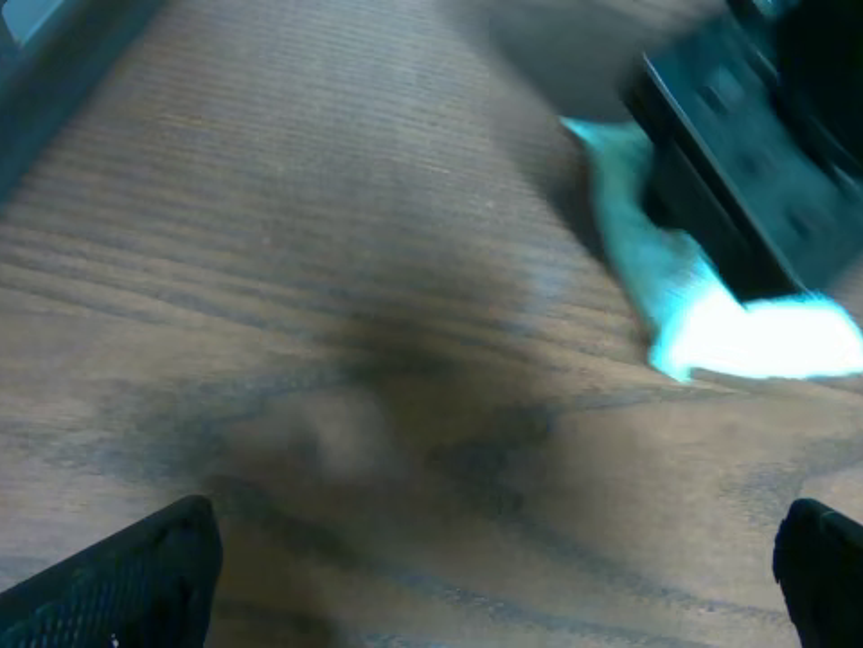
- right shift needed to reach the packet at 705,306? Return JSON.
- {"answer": true}
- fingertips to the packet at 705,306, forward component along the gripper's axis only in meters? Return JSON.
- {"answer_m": 0.138}
